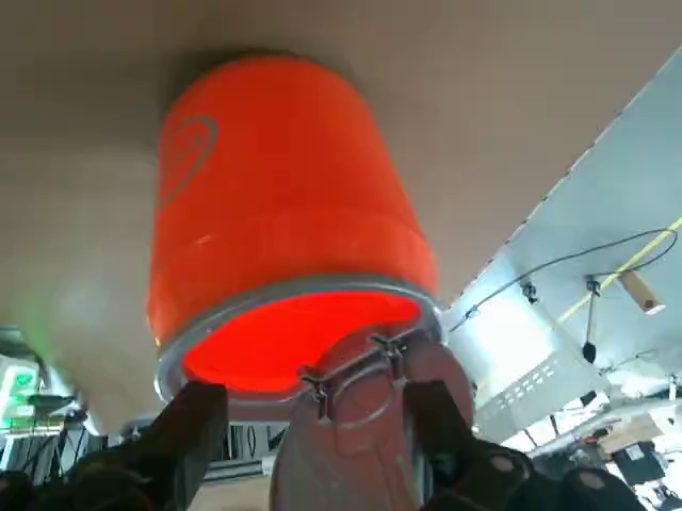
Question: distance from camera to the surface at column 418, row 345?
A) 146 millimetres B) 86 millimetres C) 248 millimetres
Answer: C) 248 millimetres

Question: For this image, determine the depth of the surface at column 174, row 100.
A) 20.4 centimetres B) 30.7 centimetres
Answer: B) 30.7 centimetres

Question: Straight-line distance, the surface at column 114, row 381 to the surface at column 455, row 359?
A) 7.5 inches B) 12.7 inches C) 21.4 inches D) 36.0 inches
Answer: C) 21.4 inches

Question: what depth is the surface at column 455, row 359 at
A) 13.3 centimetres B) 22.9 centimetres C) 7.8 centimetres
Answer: B) 22.9 centimetres

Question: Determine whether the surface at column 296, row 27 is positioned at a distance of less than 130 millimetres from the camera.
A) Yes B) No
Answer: B) No

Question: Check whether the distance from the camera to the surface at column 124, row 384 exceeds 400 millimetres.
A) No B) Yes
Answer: B) Yes

